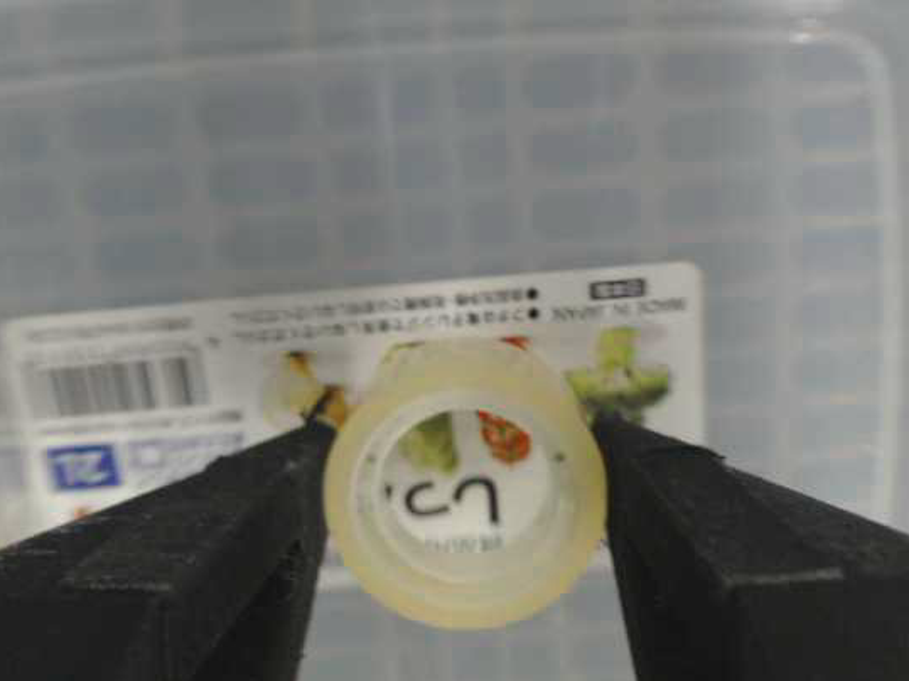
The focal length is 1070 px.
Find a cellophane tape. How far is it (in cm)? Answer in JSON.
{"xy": [466, 504], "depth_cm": 18.2}
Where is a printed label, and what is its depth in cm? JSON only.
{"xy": [169, 369], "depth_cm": 17.7}
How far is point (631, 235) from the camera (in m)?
0.170
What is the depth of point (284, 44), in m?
0.162
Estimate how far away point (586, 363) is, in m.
0.175
